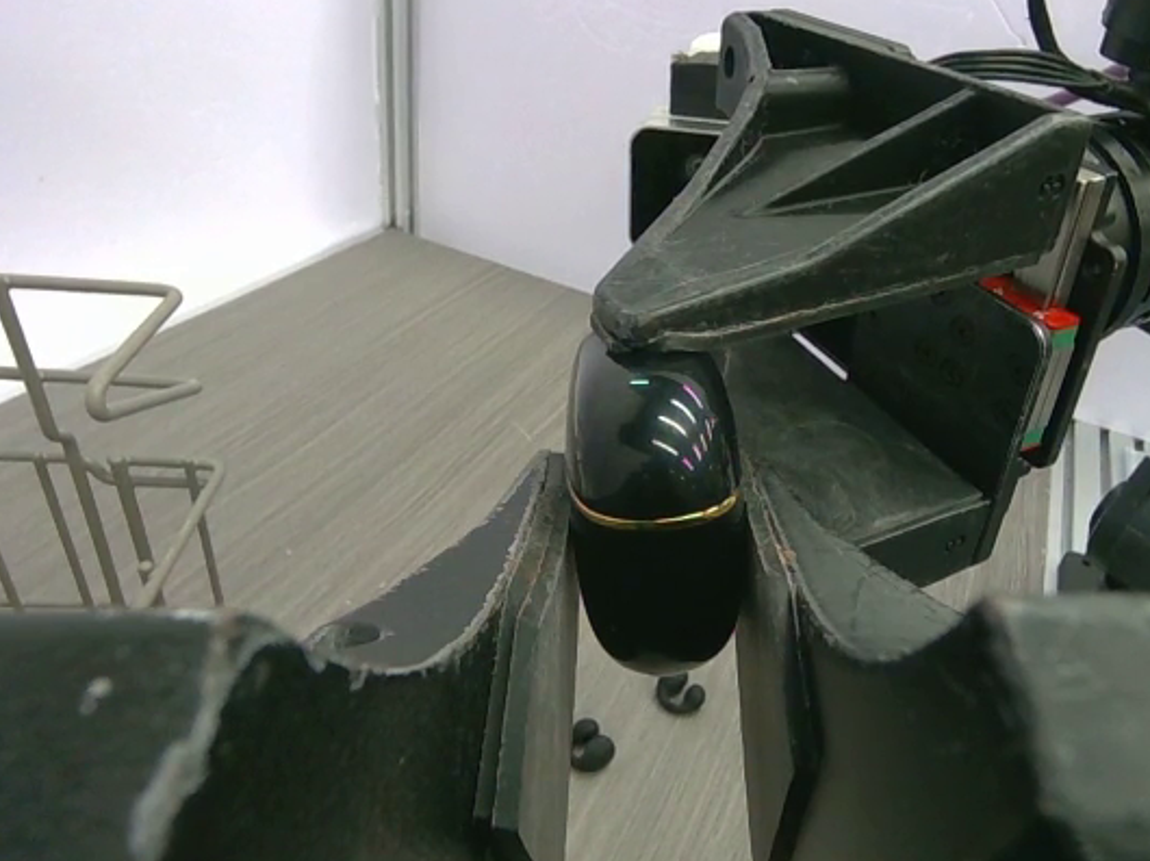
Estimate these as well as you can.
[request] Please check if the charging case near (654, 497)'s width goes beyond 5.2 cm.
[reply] Nope.
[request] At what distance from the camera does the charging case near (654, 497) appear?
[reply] 4.1 in.
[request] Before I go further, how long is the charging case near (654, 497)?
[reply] 1.7 in.
